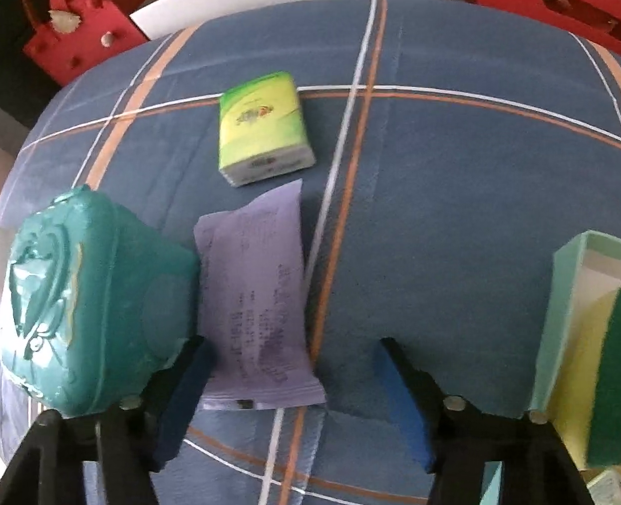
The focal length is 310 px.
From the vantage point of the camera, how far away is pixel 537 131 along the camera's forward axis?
132 millimetres

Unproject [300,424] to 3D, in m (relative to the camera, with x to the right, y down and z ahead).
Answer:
(-0.003, 0.075, 0.119)

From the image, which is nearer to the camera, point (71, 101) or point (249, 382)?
point (249, 382)

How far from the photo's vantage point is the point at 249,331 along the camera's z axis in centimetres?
11.6

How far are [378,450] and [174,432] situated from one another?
0.275 feet

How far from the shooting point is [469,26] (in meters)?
0.170

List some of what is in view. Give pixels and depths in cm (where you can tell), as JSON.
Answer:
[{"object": "teal box", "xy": [83, 292], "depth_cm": 7.2}, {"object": "purple packet", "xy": [257, 298], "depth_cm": 12.0}, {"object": "green tissue pack", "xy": [264, 131], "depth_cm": 14.7}, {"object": "mint tray", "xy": [566, 307]}]

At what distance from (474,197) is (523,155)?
0.146 feet

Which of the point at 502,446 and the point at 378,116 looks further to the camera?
the point at 378,116

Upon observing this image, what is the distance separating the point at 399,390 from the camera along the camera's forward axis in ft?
0.291

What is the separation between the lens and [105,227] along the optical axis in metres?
0.082

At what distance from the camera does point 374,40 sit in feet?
0.595

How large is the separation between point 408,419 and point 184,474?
0.125 m

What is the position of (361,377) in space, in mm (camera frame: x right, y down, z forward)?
(22, 52, 120)

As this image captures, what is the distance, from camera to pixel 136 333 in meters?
0.090

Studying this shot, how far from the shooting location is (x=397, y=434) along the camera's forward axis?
10.9cm

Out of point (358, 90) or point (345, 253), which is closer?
point (345, 253)

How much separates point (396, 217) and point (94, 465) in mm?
244
